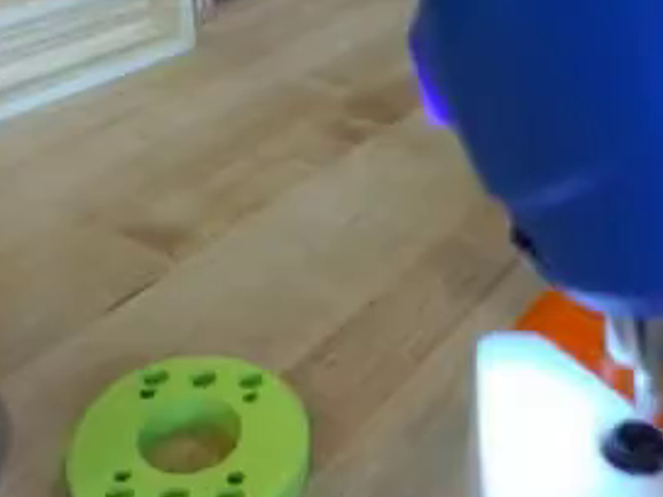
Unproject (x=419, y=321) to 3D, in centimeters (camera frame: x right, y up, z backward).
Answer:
(4.3, -3.5, -42.6)

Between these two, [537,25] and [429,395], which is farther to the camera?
[429,395]

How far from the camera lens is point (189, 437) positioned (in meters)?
0.363

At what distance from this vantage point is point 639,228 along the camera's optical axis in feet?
0.295

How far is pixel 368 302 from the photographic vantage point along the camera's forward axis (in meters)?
0.437

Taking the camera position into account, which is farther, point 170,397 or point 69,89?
point 69,89

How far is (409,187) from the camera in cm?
51.7

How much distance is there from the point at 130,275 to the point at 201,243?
1.59 inches

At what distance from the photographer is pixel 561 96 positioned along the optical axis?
82 mm

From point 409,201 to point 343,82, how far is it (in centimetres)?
15.2

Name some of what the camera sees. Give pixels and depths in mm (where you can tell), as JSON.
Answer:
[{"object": "dark screw", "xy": [637, 449]}, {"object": "blue screwdriver", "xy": [637, 28], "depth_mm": 75}, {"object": "green round disc", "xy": [187, 456], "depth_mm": 356}]

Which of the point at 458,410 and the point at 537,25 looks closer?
the point at 537,25

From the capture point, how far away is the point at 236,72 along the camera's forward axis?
0.630 metres

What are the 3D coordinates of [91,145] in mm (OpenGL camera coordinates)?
(-141, 62, -550)

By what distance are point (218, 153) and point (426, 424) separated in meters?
0.242

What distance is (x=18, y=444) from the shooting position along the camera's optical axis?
1.211 feet

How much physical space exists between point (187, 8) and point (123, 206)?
0.205m

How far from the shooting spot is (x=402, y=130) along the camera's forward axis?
0.569 metres
